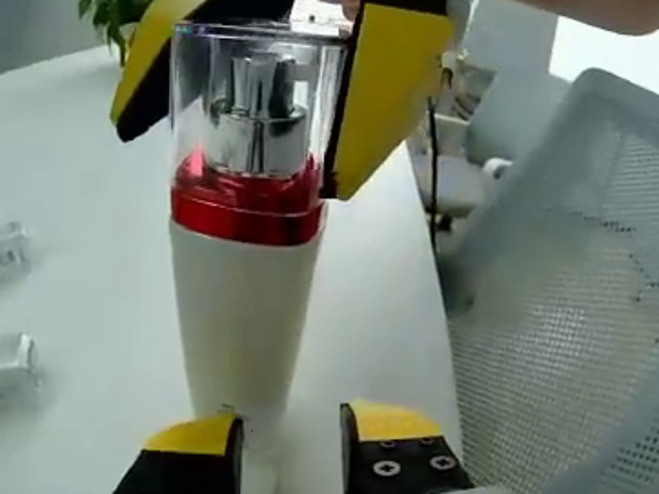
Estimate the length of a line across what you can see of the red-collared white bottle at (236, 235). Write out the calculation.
Physical span ~ 3.7 cm
Opposite edges: (172, 227), (317, 246)
Apparent span = sqrt((317 - 172)**2 + (246 - 227)**2) = 146 px
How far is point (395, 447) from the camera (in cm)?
7.9
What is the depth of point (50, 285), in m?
0.224
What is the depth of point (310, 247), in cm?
9.9
